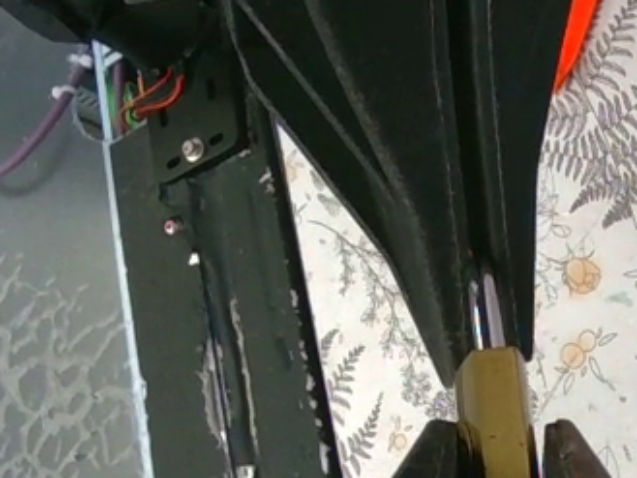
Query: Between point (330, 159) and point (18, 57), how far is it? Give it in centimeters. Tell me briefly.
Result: The direct distance between point (18, 57) and point (330, 159) works out to 58.2cm.
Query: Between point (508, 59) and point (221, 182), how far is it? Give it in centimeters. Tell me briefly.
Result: The direct distance between point (221, 182) and point (508, 59) works out to 42.5cm.
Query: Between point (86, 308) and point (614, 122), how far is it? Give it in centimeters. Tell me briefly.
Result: The direct distance between point (614, 122) and point (86, 308) works out to 36.2cm.
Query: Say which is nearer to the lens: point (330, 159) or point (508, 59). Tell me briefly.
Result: Looking at point (330, 159) and point (508, 59), what sits nearer the lens is point (508, 59).
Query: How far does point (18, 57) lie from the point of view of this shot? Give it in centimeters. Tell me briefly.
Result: The depth of point (18, 57) is 69.7cm.
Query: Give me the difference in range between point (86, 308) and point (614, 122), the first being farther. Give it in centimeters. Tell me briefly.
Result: Subtracting the depth of point (614, 122) from that of point (86, 308) gives 19.2cm.
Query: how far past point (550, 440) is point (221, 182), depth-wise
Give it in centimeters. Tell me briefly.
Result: Measured from the camera, point (221, 182) sits behind point (550, 440) by 42.2cm.
